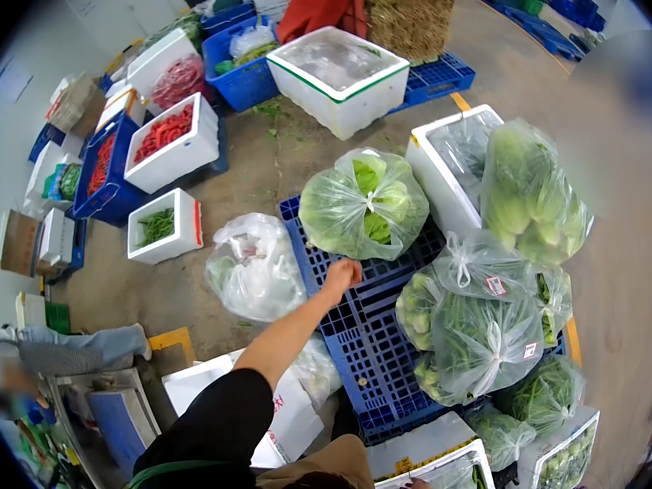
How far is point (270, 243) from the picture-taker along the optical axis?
935 millimetres

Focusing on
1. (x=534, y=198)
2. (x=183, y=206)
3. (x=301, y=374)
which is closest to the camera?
(x=534, y=198)

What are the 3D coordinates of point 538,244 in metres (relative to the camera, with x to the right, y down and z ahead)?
(0.570, -0.003, 0.496)

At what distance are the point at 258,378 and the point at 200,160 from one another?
47.84 inches

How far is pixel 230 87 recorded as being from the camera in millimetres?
1274

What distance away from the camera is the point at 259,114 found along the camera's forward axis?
149.8cm

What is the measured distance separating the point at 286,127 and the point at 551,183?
1401 millimetres

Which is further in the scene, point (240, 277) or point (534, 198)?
point (240, 277)

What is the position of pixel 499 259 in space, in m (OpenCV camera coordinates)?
(0.466, 0.041, 0.560)

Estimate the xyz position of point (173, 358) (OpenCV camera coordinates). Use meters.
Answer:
(-0.936, 0.681, 1.200)

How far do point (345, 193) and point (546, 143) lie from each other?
0.65m

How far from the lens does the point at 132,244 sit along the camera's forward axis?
1193 millimetres

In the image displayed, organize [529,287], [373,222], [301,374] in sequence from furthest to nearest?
[301,374] > [373,222] > [529,287]

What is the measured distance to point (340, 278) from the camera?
22.04 inches

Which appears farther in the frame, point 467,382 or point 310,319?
point 467,382

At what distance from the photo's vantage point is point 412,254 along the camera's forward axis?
1.00 metres

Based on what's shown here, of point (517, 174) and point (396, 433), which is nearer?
point (517, 174)

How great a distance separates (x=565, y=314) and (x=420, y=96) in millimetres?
1448

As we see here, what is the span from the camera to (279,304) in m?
1.05

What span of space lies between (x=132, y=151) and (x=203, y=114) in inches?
20.58

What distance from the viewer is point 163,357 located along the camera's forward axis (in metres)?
1.22

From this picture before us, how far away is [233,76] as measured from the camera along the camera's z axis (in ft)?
3.99

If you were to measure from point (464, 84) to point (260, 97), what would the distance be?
1398mm
